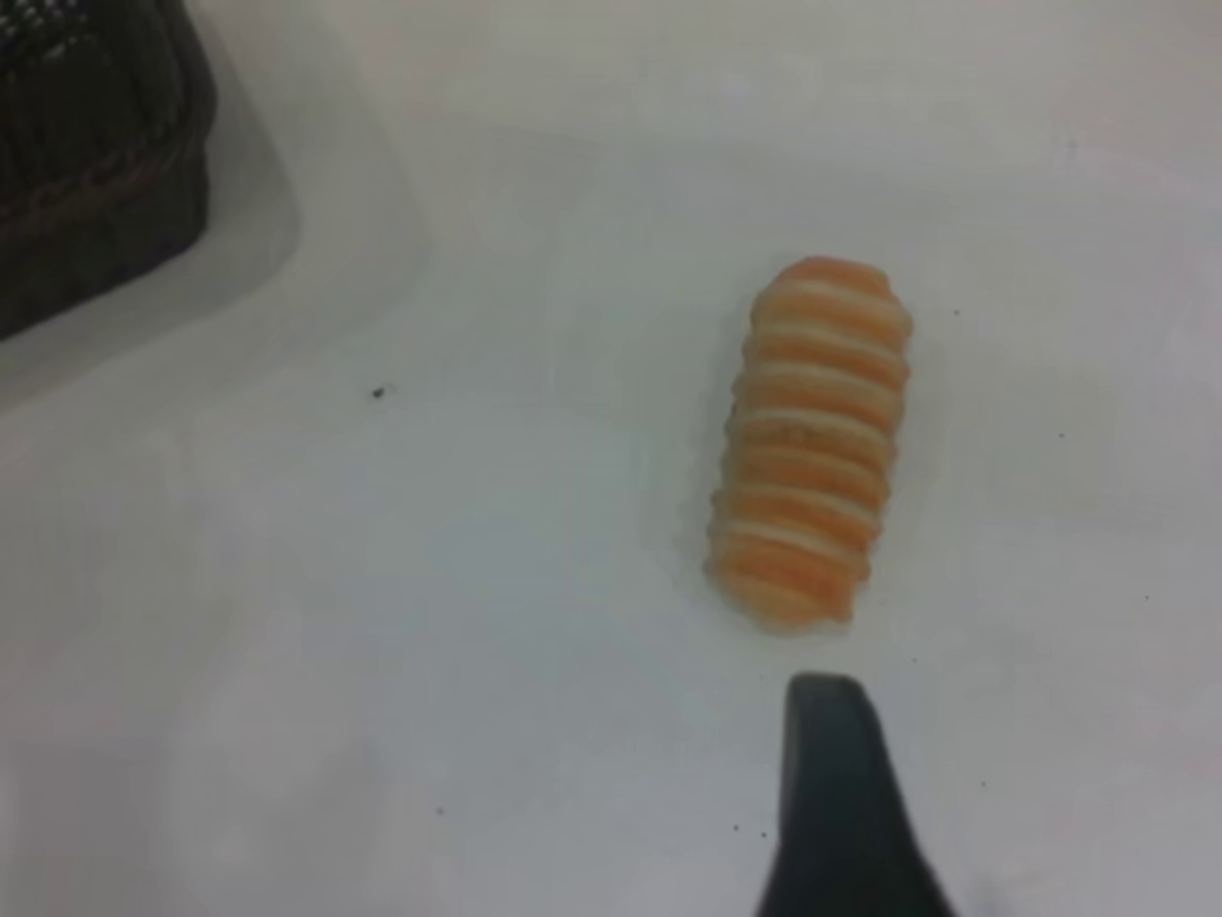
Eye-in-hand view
How wide is the bread near [812, 447] where the fingers would close on it? Round it.
The width of the bread near [812, 447] is 6 cm.
Where along the depth axis is the basket near [86, 165], counting from the camera? Round it.
Seen from the camera, the basket near [86, 165] lies at a depth of 46 cm.
Give me the depth of the bread near [812, 447]. Round it.
Looking through the camera, the bread near [812, 447] is about 42 cm away.
How far is it from the basket near [86, 165] over to the bread near [812, 447]? Round it.
The distance separating the basket near [86, 165] and the bread near [812, 447] is roughly 30 cm.
